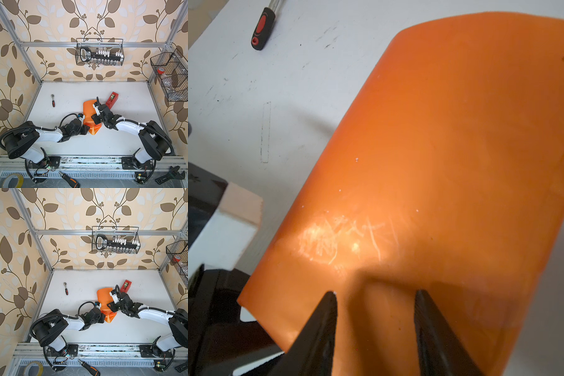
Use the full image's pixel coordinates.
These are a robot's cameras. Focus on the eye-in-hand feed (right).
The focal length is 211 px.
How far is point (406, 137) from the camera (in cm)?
11.6
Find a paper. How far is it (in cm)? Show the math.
Location: (457, 146)
Edges: (322, 154), (552, 245)
Apparent size = sqrt((552 - 322)**2 + (245 - 154)**2) = 247 px
True size ~ 12.6 cm
Depth = focal length * true size / apparent size = 211 * 12.6 / 247 = 10.8 cm
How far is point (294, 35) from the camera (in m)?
0.33
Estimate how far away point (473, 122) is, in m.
0.11
